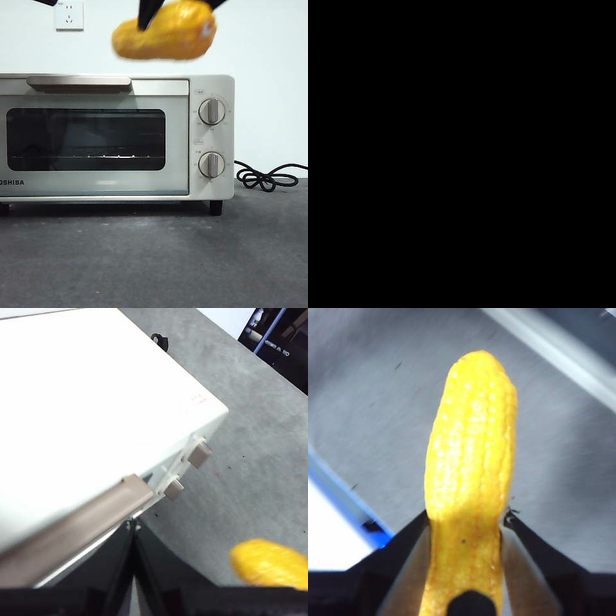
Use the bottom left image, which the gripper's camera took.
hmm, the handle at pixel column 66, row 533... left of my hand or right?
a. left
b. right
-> a
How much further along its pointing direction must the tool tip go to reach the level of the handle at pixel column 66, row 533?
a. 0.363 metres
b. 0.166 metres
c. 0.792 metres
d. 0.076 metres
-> d
